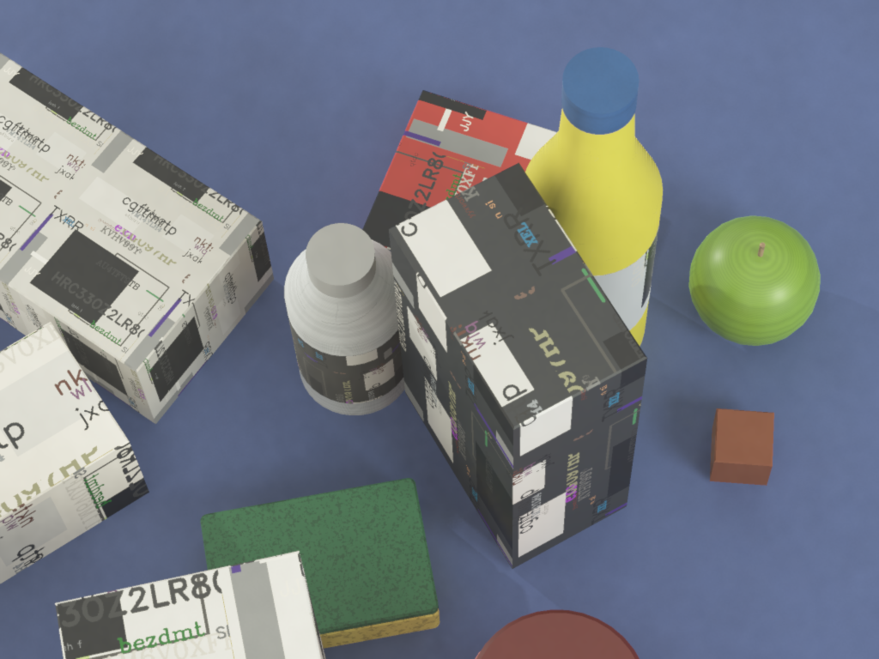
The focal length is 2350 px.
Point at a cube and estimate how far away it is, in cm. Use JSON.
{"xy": [742, 446], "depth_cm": 107.5}
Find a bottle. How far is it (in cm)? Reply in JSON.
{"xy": [345, 321], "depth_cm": 103.2}
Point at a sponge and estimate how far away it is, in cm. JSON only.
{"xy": [342, 556], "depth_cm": 105.6}
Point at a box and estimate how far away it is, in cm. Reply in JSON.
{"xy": [517, 363], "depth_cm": 93.2}
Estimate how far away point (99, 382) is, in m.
1.118
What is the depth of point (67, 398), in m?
1.049
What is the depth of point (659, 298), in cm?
113.5
